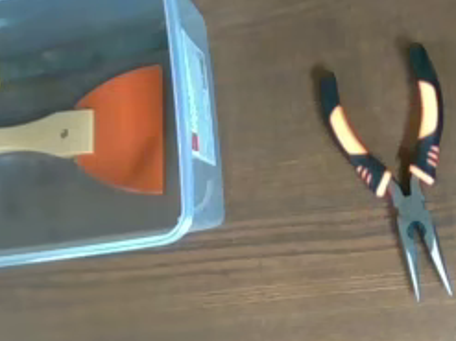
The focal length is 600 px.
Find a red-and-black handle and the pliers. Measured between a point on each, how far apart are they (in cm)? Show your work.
Red-and-black handle: pixel (373, 174), depth ≈ 39.4 cm
Pliers: pixel (414, 222), depth ≈ 38.8 cm
Difference in the image plane ≈ 4.0 cm
Depth difference = 39.4 − 38.8 = 0.6 cm
Total distance = √(difference in the image plane² + depth difference²) = √(4.0² + 0.6²) = 4.0 cm
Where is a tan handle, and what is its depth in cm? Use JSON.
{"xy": [58, 137], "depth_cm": 46.3}
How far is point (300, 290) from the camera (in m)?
0.419
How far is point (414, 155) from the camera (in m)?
0.387
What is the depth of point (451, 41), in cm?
39.7
